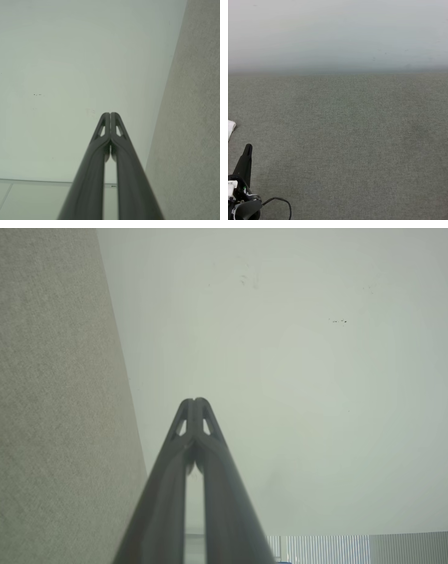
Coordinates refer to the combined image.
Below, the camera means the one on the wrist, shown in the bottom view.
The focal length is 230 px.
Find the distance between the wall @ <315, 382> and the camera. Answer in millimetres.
660 mm
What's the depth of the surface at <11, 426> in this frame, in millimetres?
148 mm
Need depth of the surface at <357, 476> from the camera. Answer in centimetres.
86.6 cm
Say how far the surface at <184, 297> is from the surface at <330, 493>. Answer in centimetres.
87.9 cm
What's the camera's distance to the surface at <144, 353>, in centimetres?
60.1 cm
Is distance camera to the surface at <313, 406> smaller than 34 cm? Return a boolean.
false
